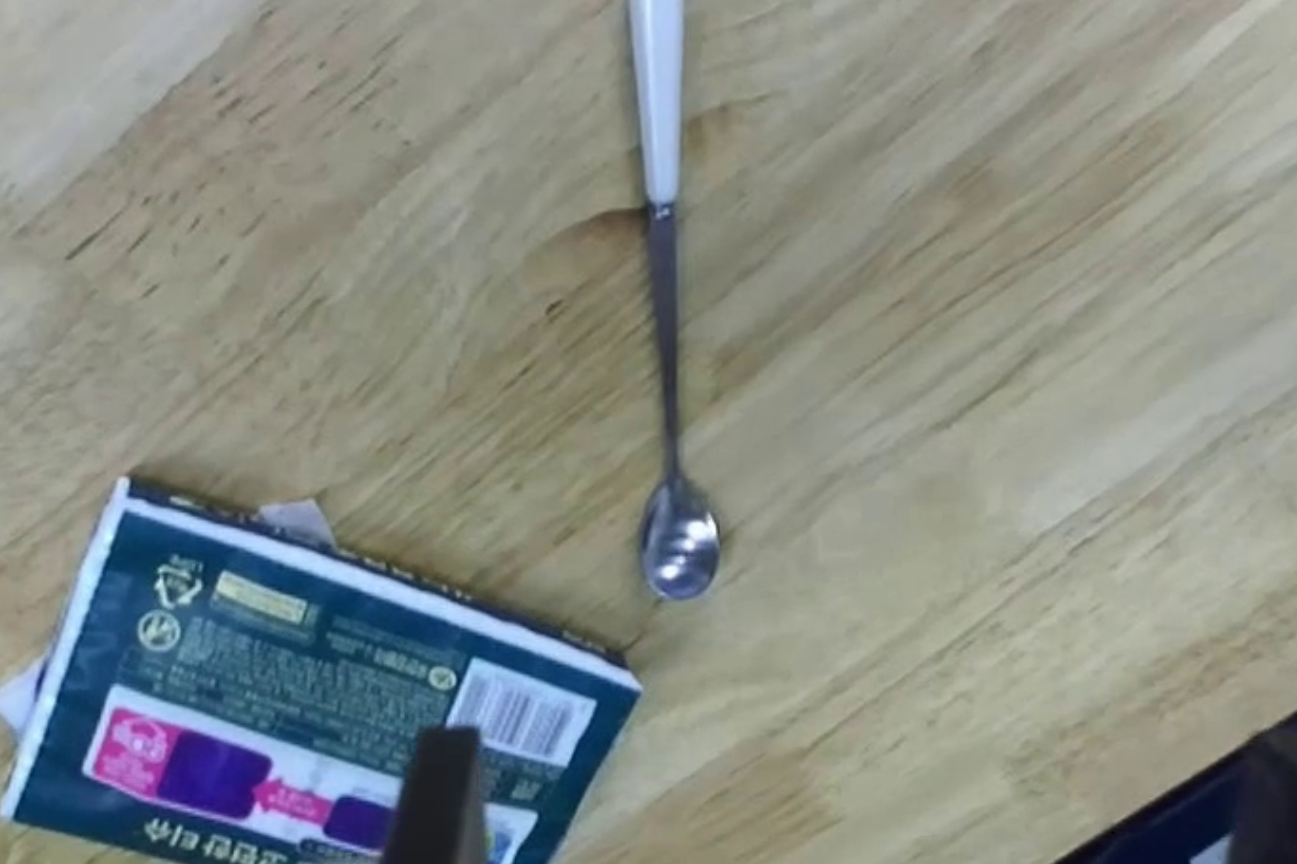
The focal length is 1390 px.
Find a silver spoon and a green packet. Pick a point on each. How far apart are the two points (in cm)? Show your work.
Silver spoon: at (678, 526), depth ~ 40.5 cm
Green packet: at (257, 669), depth ~ 38.9 cm
Gap in the image plane ~ 12.5 cm
Depth gap = 40.5 - 38.9 = 1.6 cm
Straight-line distance = sqrt(gap in the image plane**2 + depth gap**2) = sqrt(12.5**2 + 1.6**2) = 12.6 cm
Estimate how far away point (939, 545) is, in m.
0.429
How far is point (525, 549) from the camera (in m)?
0.413
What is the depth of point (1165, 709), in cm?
47.1
